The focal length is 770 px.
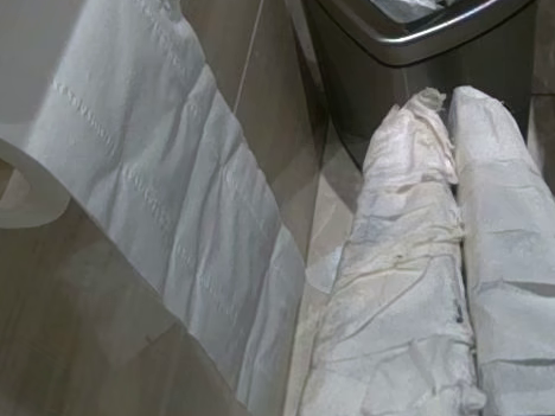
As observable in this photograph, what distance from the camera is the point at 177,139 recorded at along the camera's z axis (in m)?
0.30

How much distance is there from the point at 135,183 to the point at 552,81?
2.620ft

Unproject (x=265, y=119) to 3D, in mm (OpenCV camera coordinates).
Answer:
(-10, -85, 736)

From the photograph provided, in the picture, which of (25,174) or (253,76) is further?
(253,76)

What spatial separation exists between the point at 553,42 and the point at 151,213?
0.83 meters

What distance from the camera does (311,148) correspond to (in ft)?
3.00

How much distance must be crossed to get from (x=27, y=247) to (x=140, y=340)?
137mm

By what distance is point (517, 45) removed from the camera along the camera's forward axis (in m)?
0.68

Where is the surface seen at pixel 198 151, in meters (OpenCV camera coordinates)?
(-0.032, -0.024, 0.329)

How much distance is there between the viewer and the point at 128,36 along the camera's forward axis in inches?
10.28

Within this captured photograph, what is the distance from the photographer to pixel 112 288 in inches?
18.17

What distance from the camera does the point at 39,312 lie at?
0.40 meters

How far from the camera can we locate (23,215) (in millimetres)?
256

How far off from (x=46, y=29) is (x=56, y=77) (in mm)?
15

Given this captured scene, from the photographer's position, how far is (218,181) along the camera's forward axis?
0.35 m

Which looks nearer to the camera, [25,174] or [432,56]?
[25,174]

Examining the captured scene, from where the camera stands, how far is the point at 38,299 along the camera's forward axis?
393 millimetres

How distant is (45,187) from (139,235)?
0.05 metres

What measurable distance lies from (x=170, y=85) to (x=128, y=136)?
0.03 metres

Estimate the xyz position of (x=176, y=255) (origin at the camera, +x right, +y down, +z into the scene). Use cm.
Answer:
(-3.9, 1.9, 31.4)
